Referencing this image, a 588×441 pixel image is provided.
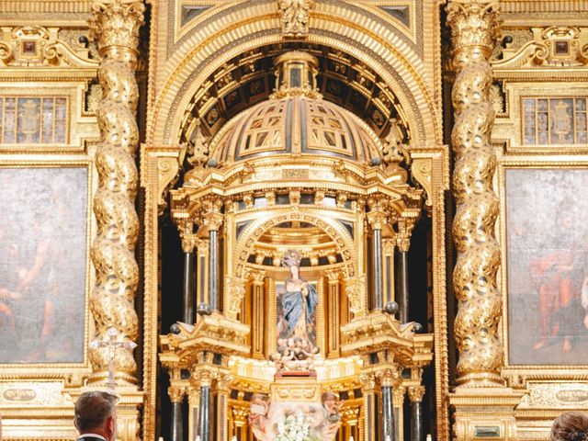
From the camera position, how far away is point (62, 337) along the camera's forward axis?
64.0ft

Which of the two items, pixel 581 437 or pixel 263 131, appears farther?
pixel 263 131

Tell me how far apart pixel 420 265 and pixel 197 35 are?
5.00 m

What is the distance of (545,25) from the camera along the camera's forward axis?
67.4ft

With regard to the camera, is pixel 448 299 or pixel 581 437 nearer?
pixel 581 437

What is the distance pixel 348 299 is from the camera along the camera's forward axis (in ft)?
64.2

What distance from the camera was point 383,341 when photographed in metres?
18.2

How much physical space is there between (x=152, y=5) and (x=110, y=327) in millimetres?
5284

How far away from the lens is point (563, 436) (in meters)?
6.51

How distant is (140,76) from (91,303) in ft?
13.3

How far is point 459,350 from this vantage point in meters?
18.9

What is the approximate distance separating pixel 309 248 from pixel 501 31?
178 inches

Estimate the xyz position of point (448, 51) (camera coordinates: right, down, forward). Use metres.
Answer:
(2.47, -2.68, 20.88)

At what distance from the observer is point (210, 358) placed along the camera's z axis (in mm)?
18406

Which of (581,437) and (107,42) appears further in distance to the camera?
(107,42)

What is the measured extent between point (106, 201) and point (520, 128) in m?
6.46

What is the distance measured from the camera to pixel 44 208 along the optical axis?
20031mm

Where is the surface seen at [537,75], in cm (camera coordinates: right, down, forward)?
(379, -225, 2034)

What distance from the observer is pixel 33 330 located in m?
19.5

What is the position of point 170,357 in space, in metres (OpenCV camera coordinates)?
(-1.78, 1.98, 18.92)

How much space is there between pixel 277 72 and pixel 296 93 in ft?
2.34
